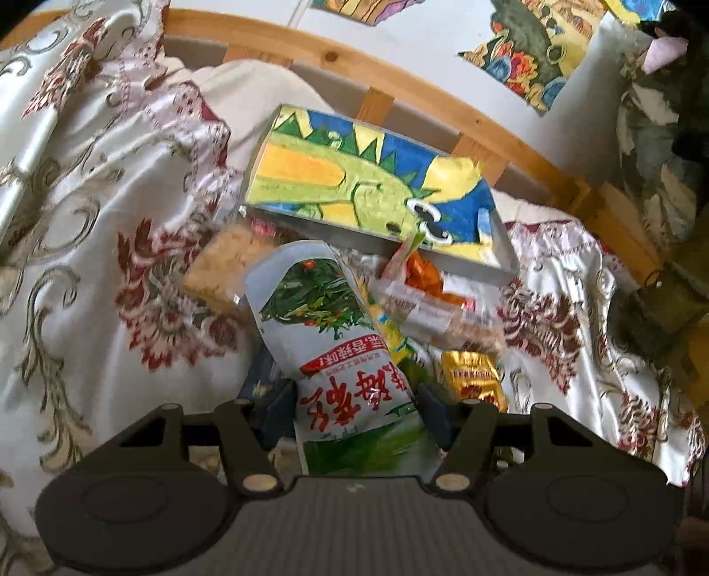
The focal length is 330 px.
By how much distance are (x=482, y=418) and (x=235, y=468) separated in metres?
0.069

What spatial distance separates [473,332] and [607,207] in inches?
23.97

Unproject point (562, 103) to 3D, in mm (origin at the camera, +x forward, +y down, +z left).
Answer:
(514, -450, -452)

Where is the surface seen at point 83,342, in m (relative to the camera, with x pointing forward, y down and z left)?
(0.147, 0.021, 0.165)

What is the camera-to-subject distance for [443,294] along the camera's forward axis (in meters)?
0.326

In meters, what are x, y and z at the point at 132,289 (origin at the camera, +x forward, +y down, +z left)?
(0.204, -0.013, 0.168)

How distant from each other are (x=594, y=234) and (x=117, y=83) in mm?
894

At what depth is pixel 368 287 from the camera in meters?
0.296

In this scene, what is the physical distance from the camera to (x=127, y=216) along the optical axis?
8.09 inches

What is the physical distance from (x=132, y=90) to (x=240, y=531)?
0.445 metres

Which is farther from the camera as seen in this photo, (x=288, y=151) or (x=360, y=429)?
(x=288, y=151)

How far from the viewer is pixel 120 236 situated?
0.649 feet

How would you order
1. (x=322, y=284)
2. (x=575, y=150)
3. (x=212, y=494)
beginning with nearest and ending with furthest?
(x=212, y=494)
(x=322, y=284)
(x=575, y=150)

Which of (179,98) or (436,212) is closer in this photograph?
(179,98)

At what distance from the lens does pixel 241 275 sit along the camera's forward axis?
0.243 metres

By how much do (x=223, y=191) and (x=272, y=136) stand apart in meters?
0.149

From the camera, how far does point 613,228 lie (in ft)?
1.785

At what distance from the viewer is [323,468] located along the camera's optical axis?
0.413 feet

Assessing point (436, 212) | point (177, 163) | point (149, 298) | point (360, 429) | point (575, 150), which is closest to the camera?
point (360, 429)

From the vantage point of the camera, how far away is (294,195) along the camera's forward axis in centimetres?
36.8

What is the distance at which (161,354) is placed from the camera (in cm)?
18.0

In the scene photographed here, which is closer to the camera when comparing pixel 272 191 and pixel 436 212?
pixel 272 191

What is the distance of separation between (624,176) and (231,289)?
31.86 inches
